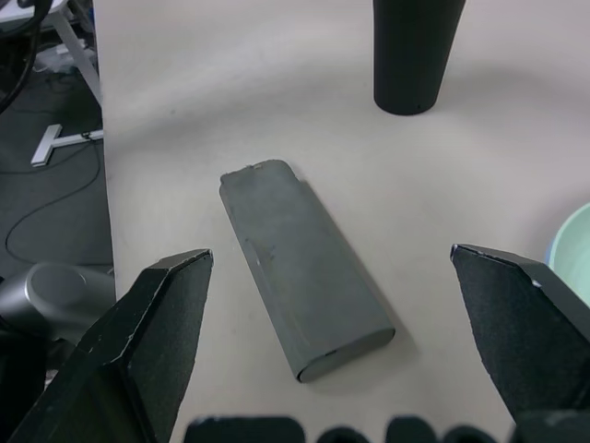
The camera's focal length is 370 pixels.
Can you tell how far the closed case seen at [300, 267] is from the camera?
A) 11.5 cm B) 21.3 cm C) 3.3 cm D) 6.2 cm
B
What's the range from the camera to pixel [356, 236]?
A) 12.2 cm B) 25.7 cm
B
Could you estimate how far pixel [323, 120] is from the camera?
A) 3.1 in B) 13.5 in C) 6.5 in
B
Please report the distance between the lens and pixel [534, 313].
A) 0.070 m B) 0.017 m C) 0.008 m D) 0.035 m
A
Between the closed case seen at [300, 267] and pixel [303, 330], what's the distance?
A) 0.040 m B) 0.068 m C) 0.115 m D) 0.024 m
A
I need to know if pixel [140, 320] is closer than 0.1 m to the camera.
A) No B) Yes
B
